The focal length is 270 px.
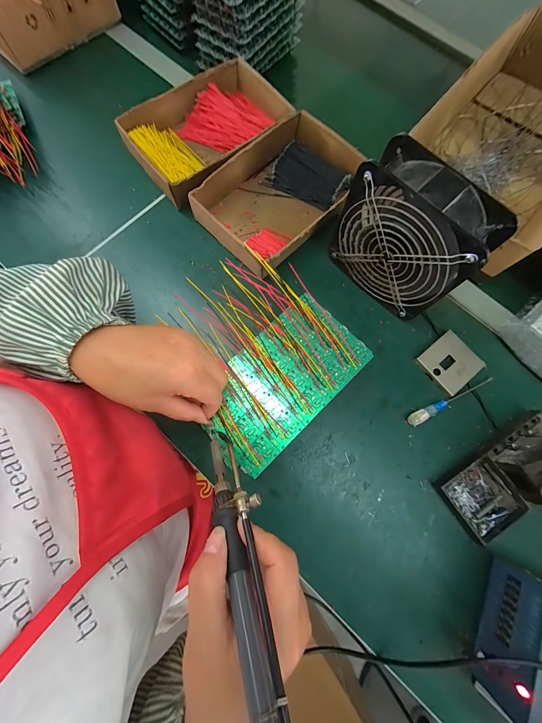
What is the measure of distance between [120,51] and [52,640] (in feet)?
2.65

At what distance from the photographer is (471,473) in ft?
1.06

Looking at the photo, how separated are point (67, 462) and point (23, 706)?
0.12 m

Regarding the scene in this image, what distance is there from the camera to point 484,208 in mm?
253

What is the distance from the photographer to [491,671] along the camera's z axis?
25.7cm

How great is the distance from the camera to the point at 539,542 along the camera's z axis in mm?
313

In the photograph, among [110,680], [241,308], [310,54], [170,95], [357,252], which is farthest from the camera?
[310,54]

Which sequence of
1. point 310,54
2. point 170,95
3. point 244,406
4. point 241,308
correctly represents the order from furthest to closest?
point 310,54 → point 170,95 → point 241,308 → point 244,406

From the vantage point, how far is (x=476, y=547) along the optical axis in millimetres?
306

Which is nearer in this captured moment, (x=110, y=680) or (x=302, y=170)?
(x=110, y=680)

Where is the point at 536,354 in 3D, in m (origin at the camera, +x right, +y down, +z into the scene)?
(0.334, -0.009, 0.341)

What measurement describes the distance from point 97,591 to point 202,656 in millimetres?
81

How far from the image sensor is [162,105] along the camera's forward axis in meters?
0.41

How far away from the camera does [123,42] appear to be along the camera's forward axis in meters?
0.50

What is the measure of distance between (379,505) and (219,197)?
18.41 inches

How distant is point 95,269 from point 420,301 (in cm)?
33.4

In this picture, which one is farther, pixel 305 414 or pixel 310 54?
pixel 310 54

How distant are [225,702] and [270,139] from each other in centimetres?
57.1

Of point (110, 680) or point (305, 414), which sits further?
point (305, 414)

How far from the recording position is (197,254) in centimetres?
39.0

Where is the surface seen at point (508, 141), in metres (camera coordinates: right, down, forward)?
(0.410, -0.380, 0.468)

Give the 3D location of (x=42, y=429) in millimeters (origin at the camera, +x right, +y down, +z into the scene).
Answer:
(-168, 50, 199)

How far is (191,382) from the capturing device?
206 mm
